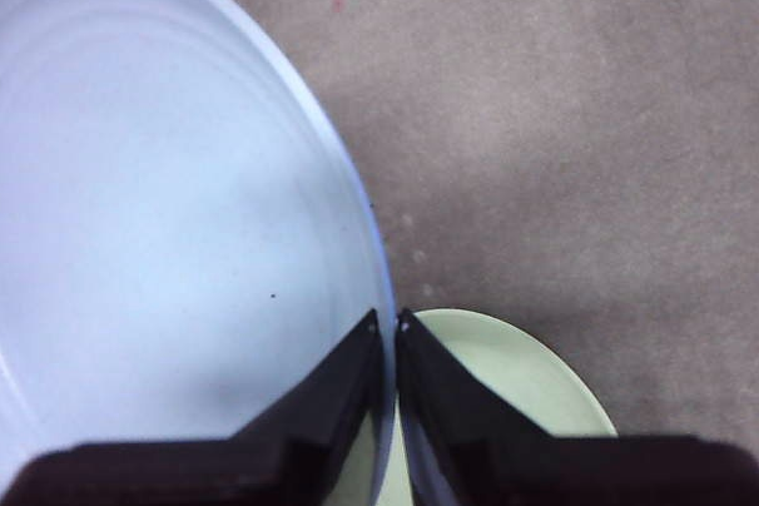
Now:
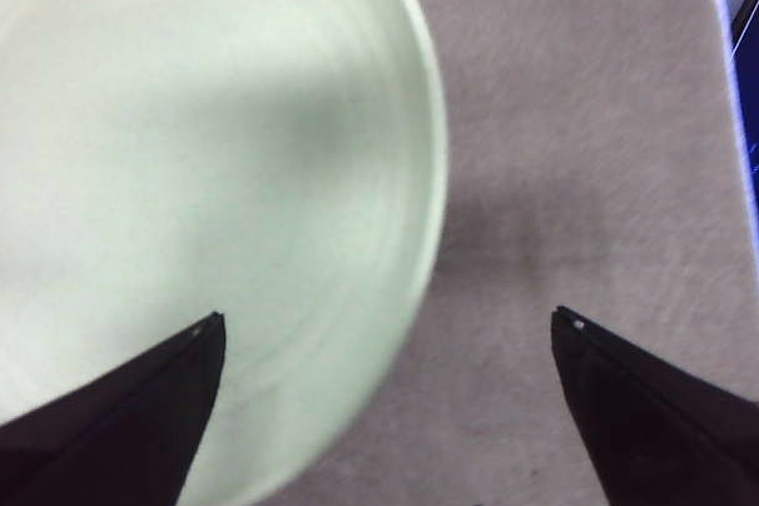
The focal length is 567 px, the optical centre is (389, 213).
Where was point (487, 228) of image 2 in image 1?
[596, 367]
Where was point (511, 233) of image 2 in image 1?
[623, 373]
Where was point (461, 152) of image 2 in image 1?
[558, 287]
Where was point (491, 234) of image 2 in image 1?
[601, 374]
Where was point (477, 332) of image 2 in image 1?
hidden
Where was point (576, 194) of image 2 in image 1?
[691, 330]
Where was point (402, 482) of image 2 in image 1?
out of view
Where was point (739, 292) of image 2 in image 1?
out of view
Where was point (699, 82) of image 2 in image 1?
out of view
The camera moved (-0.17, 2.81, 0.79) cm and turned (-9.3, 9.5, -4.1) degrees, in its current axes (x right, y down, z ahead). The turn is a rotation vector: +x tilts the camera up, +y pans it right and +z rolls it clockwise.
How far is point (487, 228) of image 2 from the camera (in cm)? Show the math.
Same point in image 1: (596, 367)
Lens distortion: small
With the camera's turn undone = (596, 367) rotated by (9.3, -9.5, 4.1) degrees = (483, 277)
Disparity in y = 277 - 228 = 49 px
Pixels from centre = 277 - 213 = 64 px
Depth = (focal length · move down - pixels from centre · move ahead) / disparity = (567 · 2.81 - 64 · 0.79) / 49 = (1593.27 - 50.56) / 49 = 1542.71 / 49 = 31.5 cm
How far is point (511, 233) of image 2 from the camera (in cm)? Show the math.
Same point in image 1: (623, 373)
Lens distortion: small
With the camera's turn undone = (623, 373) rotated by (9.3, -9.5, 4.1) degrees = (506, 283)
Disparity in y = 283 - 233 = 50 px
Pixels from centre = 283 - 213 = 70 px
Depth = (focal length · move down - pixels from centre · move ahead) / disparity = (567 · 2.81 - 70 · 0.79) / 50 = (1593.27 - 55.3) / 50 = 1537.97 / 50 = 30.8 cm
